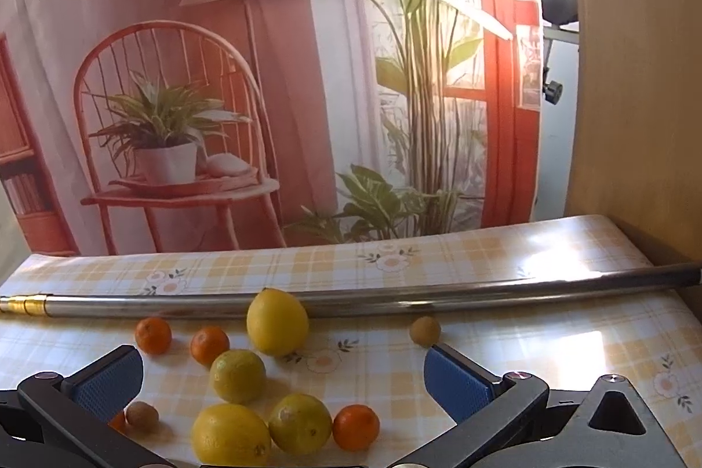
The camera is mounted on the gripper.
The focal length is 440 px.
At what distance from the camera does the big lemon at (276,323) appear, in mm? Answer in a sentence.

The distance from the camera to the big lemon at (276,323) is 371 millimetres.

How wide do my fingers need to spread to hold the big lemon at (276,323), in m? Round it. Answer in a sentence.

Edge to edge, the big lemon at (276,323) spans 0.06 metres.

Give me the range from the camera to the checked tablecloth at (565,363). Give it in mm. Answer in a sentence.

The depth of the checked tablecloth at (565,363) is 316 millimetres.

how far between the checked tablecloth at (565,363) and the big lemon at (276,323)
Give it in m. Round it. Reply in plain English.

Straight-line distance, the checked tablecloth at (565,363) to the big lemon at (276,323): 0.26 metres.

